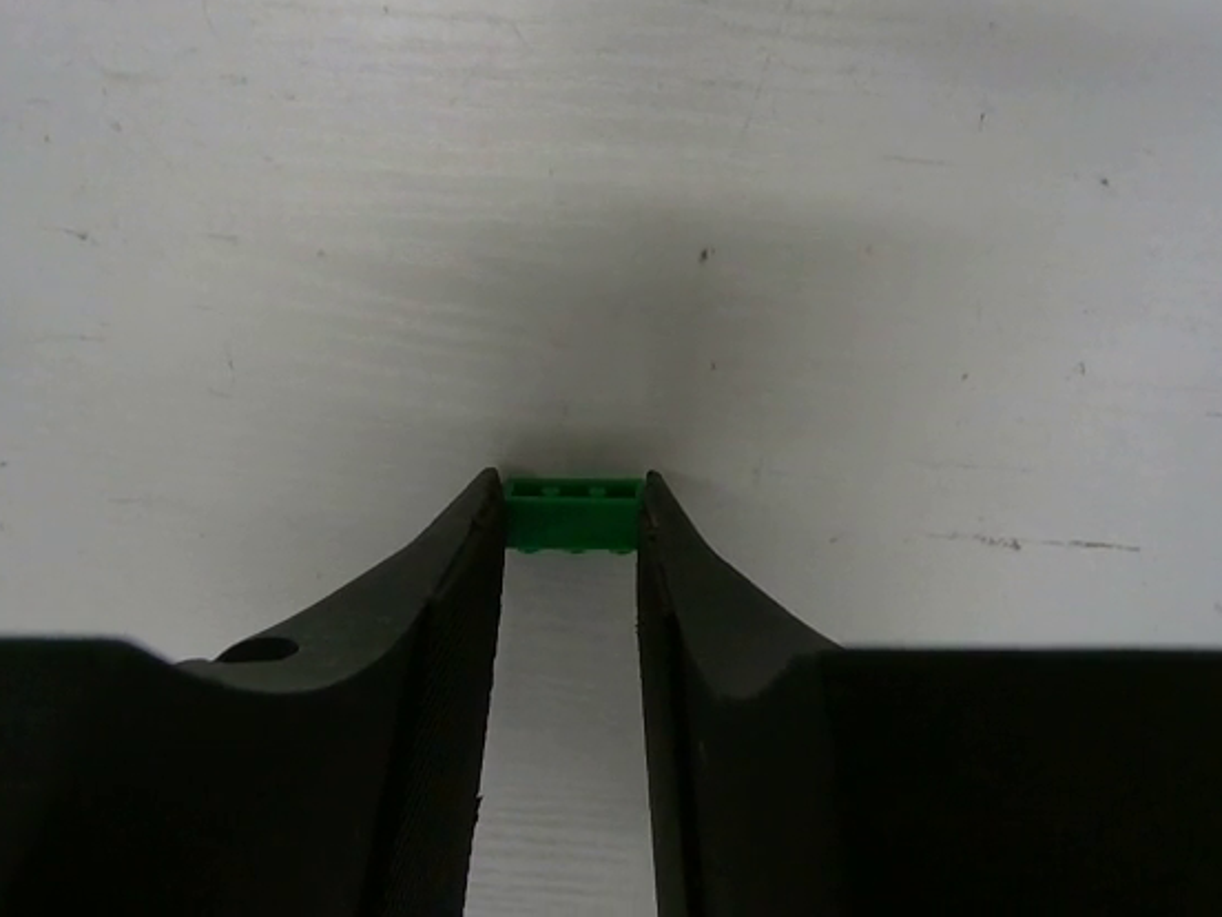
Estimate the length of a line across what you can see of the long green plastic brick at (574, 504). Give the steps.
True size ≈ 1.2 cm
Edge pixels: (574, 479), (574, 552)
Size in pixels = 552 − 479 = 73 px
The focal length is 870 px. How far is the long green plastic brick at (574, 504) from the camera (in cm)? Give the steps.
Depth = focal length × true size / size in pixels = 870 × 1.2 / 73 = 14.3 cm
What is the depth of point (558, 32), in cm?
12.4
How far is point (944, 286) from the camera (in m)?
0.136
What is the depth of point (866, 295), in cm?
13.7
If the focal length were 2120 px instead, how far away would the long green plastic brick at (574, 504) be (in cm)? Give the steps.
Depth = focal length × true size / size in pixels = 2120 × 1.2 / 73 = 34.8 cm
